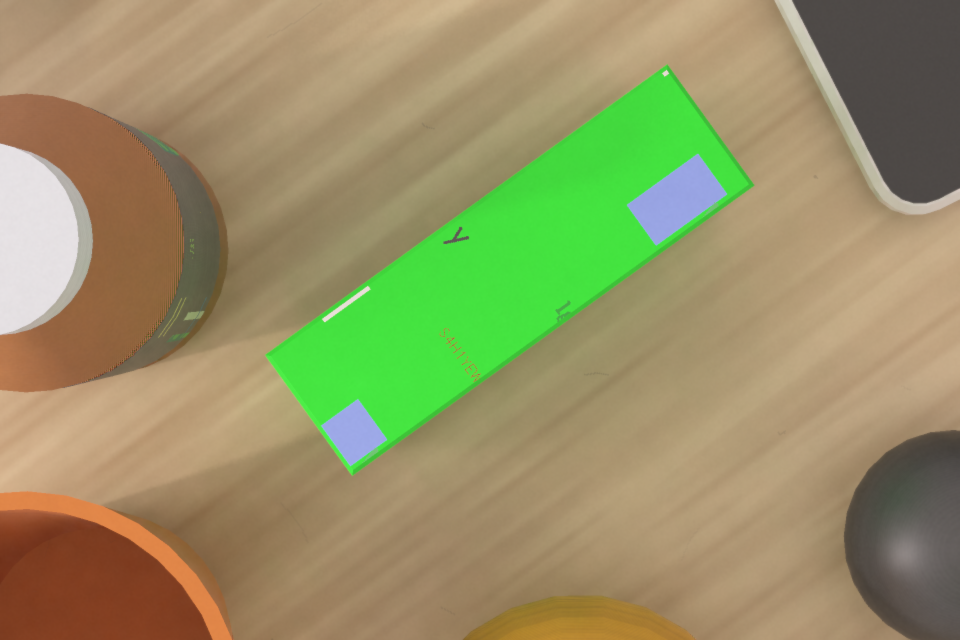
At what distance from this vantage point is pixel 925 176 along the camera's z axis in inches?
18.24

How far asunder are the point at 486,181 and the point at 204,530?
9.1cm

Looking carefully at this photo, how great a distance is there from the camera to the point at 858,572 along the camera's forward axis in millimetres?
446

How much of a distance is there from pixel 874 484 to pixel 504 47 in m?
0.115

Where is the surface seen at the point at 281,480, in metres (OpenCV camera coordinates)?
(-0.040, 0.033, 0.473)

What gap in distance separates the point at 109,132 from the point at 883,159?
0.160 m

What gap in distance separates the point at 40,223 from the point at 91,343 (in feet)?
0.109

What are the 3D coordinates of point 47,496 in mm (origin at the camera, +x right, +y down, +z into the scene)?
(-73, 30, 393)

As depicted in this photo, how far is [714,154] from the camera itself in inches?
15.78

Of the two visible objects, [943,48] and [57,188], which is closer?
[57,188]

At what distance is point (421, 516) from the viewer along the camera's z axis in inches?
18.63

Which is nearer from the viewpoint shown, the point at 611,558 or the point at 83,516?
the point at 83,516

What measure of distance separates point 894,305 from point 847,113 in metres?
0.041

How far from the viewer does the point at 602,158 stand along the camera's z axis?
0.401 meters

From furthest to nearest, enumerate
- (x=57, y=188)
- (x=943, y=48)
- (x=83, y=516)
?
(x=943, y=48) → (x=83, y=516) → (x=57, y=188)

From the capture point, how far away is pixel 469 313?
1.317 feet

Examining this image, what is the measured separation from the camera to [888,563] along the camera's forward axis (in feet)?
1.434

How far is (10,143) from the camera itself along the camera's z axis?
0.375m

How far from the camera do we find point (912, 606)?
0.437 meters

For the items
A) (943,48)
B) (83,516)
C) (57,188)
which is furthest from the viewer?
(943,48)

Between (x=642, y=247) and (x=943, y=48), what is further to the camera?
(x=943, y=48)

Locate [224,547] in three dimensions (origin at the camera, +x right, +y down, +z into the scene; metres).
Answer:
(-0.052, 0.046, 0.473)

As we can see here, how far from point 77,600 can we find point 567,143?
14.7 centimetres
